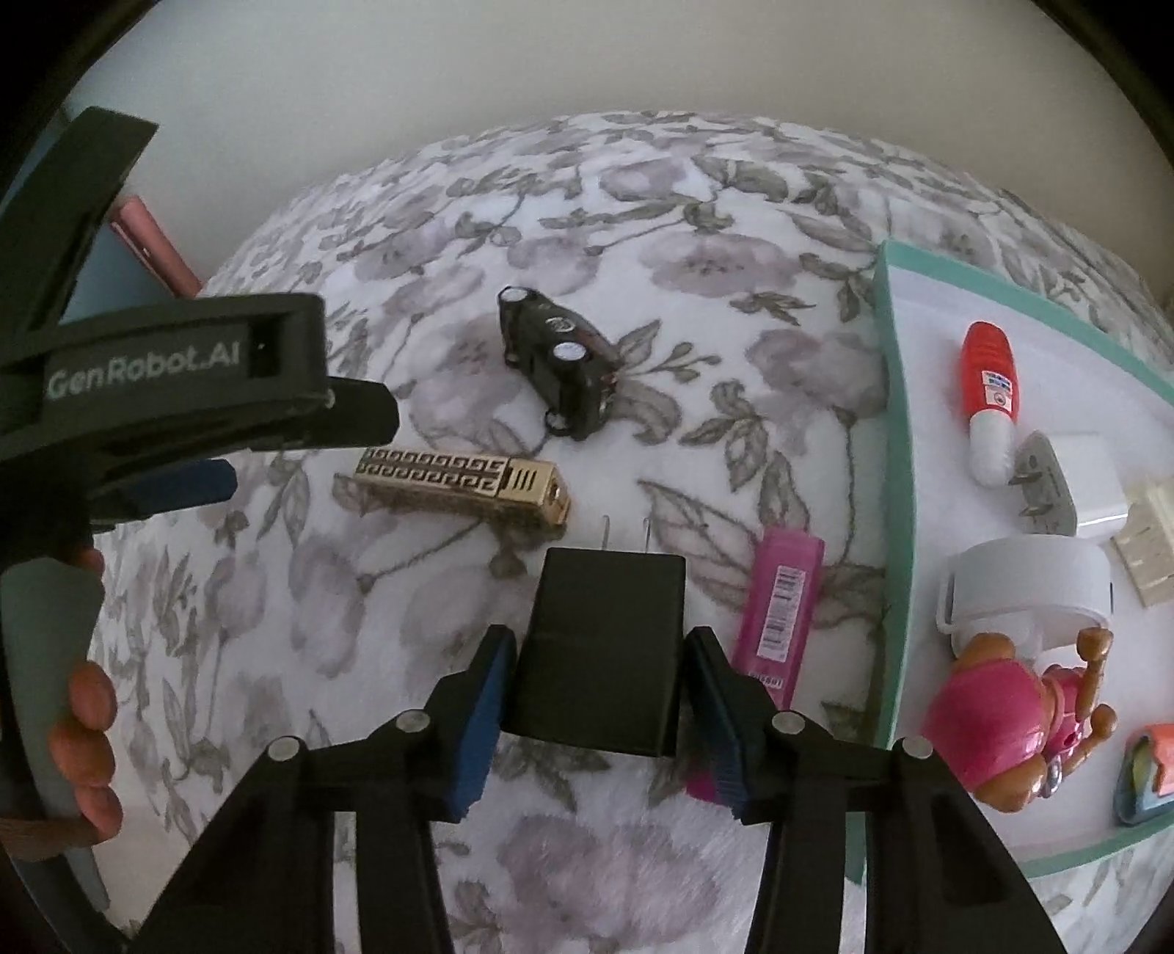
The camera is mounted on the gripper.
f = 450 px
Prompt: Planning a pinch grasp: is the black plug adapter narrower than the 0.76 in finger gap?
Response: No

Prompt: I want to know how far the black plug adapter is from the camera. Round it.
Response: The estimated depth of the black plug adapter from the camera is 4 in.

